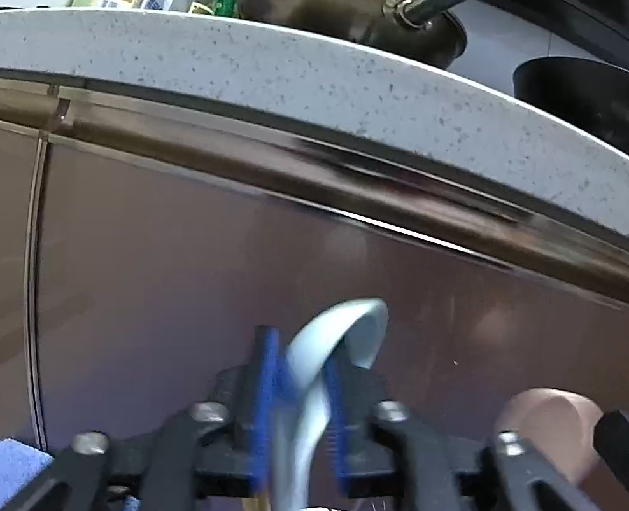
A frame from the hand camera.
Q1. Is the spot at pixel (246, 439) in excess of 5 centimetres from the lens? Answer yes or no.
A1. Yes.

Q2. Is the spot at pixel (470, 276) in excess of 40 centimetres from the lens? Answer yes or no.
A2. No.

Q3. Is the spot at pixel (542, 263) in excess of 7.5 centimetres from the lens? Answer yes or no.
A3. Yes.

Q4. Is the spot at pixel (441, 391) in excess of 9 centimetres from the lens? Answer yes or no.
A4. Yes.

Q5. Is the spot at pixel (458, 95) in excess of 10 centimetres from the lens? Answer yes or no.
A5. Yes.

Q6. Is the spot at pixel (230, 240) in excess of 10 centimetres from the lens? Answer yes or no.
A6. Yes.

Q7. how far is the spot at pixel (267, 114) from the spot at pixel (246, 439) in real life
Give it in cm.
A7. Approx. 14.5 centimetres.

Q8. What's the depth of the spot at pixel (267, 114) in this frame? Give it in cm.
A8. Approx. 17.5 centimetres.

